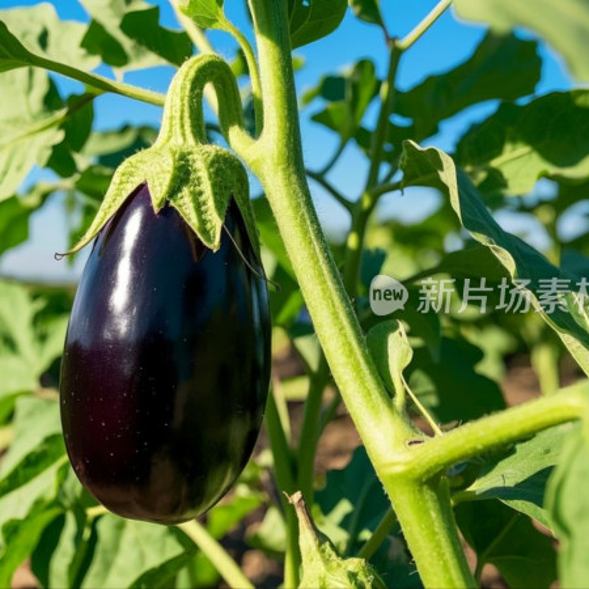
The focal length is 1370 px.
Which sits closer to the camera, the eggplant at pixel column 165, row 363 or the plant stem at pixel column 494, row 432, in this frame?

plant stem

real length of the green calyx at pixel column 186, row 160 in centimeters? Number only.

11.6

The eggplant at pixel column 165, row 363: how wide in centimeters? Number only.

9.3

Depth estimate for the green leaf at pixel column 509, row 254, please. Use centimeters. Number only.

60.8

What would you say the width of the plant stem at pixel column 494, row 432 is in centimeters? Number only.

1.2

